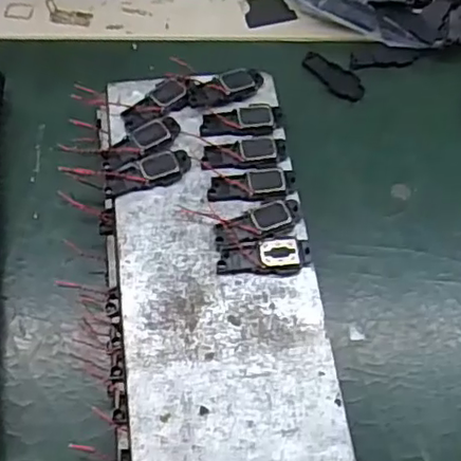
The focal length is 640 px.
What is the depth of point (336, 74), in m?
0.35
